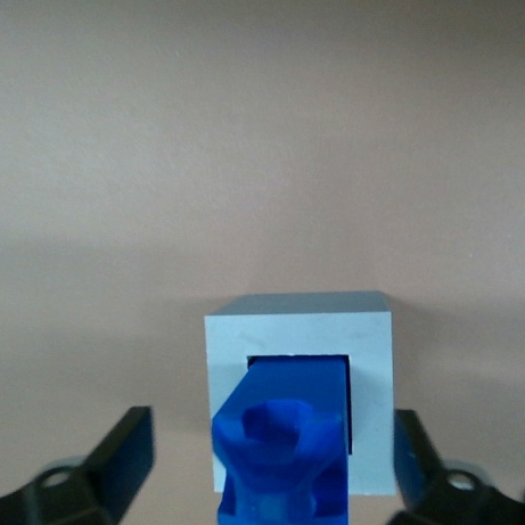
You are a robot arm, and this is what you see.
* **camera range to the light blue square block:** 20.7 centimeters
